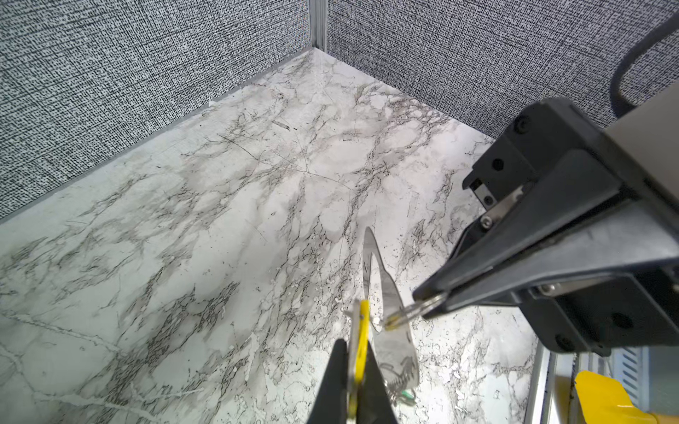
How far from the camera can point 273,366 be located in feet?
0.93

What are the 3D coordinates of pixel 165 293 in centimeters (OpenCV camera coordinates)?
(-24.2, 9.3, 31.1)

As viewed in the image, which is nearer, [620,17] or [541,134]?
[541,134]

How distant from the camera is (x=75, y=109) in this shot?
1.222ft

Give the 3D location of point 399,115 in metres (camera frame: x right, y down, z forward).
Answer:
(0.117, -0.223, 0.553)

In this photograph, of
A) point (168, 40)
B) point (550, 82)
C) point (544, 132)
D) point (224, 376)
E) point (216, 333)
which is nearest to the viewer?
point (544, 132)

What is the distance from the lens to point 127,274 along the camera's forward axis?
0.32 m

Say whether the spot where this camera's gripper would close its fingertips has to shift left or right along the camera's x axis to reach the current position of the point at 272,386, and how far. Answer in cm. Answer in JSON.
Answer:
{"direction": "left", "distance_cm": 8.9}

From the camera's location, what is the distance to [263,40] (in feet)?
1.89

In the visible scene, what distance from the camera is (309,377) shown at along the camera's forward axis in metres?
0.28

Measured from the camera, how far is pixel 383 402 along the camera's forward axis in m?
0.06

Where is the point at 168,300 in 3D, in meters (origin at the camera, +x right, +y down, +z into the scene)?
(-0.236, 0.100, 0.307)

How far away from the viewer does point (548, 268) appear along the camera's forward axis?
0.08 m

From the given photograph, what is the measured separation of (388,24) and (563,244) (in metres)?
0.69

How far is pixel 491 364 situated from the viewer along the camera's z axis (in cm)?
31.1

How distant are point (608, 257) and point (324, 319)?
0.29m

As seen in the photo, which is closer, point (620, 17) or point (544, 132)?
point (544, 132)

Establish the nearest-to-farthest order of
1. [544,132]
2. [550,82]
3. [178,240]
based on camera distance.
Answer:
[544,132], [178,240], [550,82]

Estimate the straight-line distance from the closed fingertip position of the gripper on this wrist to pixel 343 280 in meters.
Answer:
0.25

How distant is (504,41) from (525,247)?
1.977ft

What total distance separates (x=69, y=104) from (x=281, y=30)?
0.45 metres

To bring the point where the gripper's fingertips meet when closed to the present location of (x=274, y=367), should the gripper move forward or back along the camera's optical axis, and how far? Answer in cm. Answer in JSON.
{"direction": "forward", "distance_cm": 18.9}

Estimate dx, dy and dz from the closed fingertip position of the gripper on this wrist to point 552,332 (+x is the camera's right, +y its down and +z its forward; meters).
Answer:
(0.102, 0.002, 0.024)

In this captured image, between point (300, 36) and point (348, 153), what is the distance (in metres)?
0.42

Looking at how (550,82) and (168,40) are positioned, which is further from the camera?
(550,82)

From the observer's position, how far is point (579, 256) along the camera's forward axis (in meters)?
0.08

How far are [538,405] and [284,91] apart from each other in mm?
676
